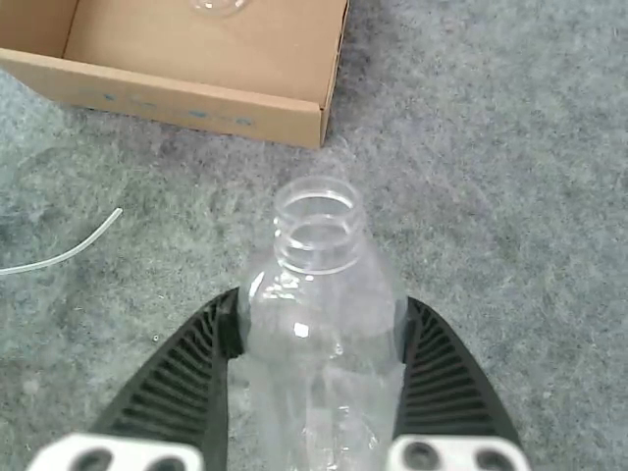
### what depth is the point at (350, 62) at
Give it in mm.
263 mm

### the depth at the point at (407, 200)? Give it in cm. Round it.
25 cm

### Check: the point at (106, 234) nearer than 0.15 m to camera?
no

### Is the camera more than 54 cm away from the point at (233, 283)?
no

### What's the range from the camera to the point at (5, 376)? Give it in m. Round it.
0.23 m

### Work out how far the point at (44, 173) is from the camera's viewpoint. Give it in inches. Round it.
10 in

